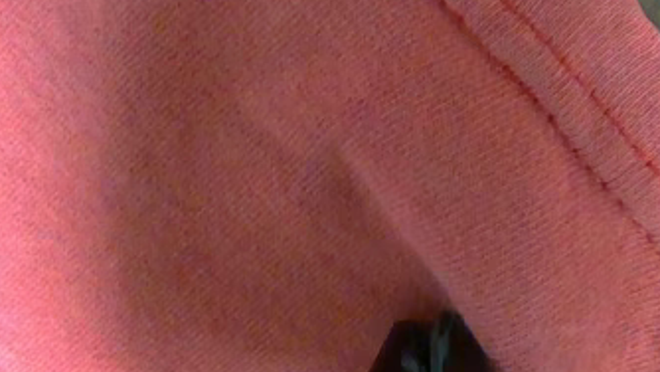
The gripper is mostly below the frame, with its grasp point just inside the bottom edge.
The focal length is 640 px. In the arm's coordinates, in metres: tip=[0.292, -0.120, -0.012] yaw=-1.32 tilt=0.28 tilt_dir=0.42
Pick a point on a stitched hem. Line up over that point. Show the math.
Stitched hem: pixel (631, 157)
Spot straight below the gripper: (426, 363)
Gap right in the image ≈ 0.028 m
Gap up in the image ≈ 0.033 m
Image right, in the arm's axes = (cos(yaw), sin(yaw)) = (cos(-1.32), sin(-1.32)) = (0.248, -0.969)
Image up, in the arm's axes = (-sin(yaw), cos(yaw)) = (0.969, 0.248)
Move = gap right × image right + gap up × image up = 0.028 × (0.248, -0.969) + 0.033 × (0.969, 0.248) = (0.039, -0.019) m
Goal = tip + move = (0.292, -0.120) + (0.039, -0.019) = (0.331, -0.139) m
Distance to move = √(0.039² + (-0.019)²) = 0.043 m
Lined up already (within 0.02 m)? 0.043 ≥ 0.02, so no
